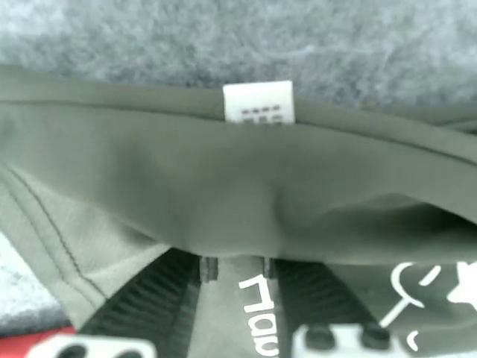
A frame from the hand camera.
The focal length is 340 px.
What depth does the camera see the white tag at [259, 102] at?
It's 8.9 centimetres away.
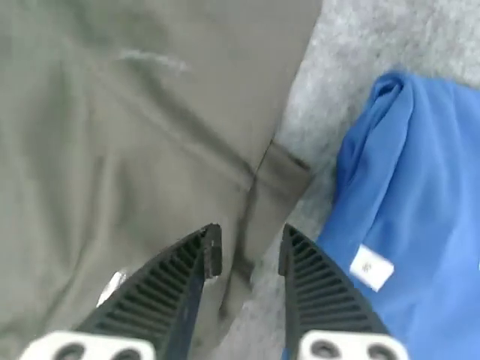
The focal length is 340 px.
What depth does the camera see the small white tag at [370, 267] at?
It's 16.0 centimetres away.
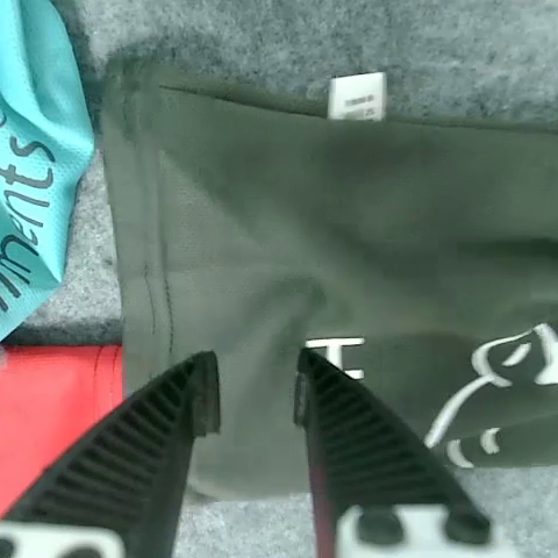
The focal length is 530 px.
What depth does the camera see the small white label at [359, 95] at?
It's 17.4 centimetres away.
